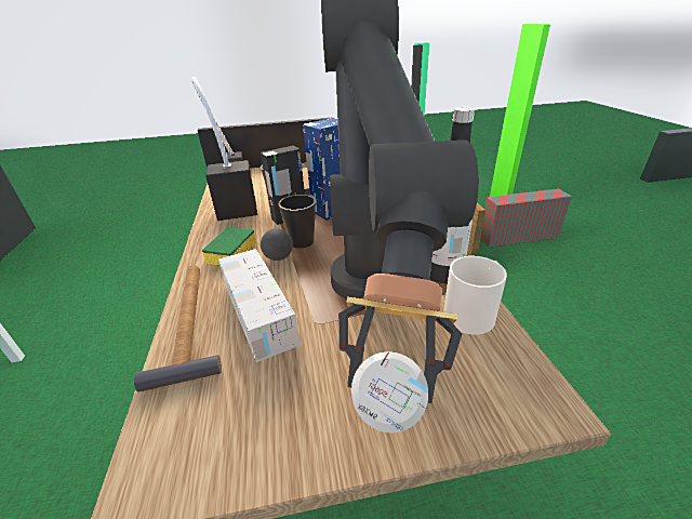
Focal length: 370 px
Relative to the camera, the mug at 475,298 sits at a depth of 54.4 cm.
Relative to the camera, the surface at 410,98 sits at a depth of 46.0 cm.
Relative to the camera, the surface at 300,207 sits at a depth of 82.7 cm.
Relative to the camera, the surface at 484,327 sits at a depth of 57.5 cm.
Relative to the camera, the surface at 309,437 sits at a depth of 45.0 cm.
